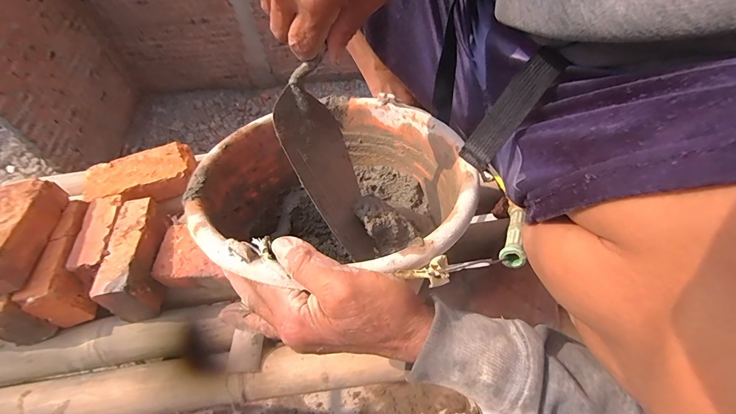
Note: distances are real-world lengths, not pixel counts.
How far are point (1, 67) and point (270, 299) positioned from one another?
2.672 m

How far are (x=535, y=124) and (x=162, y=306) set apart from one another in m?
0.487

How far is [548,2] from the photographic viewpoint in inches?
7.27

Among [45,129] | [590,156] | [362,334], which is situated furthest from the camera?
[45,129]

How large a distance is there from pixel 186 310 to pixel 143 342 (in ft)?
0.192

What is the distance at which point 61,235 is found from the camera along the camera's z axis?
1.447 feet

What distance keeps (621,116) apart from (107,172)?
643 mm

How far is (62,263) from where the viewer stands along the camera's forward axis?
0.420 metres

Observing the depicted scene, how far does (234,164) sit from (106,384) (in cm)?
31.8

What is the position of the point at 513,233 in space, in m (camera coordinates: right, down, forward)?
(0.118, 0.022, 0.278)

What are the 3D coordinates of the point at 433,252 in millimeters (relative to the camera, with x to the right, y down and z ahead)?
(50, 35, 261)

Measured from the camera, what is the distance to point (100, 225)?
45.5 cm

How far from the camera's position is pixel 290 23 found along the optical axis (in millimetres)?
251

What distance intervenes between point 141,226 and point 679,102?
53.3cm

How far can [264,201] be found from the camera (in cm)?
43.2

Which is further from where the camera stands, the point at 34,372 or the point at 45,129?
the point at 45,129

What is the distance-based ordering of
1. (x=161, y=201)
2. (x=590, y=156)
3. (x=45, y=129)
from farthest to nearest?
(x=45, y=129) > (x=161, y=201) > (x=590, y=156)

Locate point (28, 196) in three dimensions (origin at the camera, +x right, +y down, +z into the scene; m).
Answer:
(-0.424, -0.013, 0.428)

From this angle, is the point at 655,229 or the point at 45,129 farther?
the point at 45,129

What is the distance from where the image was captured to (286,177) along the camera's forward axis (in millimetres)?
452

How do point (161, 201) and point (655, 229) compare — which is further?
point (161, 201)

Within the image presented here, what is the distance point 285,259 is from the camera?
0.238 metres

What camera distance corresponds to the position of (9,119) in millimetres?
1925
